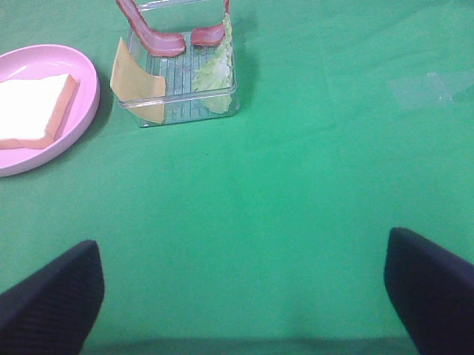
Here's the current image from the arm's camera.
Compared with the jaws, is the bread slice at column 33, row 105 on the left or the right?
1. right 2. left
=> 2. left
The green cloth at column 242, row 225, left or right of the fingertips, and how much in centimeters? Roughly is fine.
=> Right 1 cm
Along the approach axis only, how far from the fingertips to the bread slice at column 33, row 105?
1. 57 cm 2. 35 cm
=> 2. 35 cm
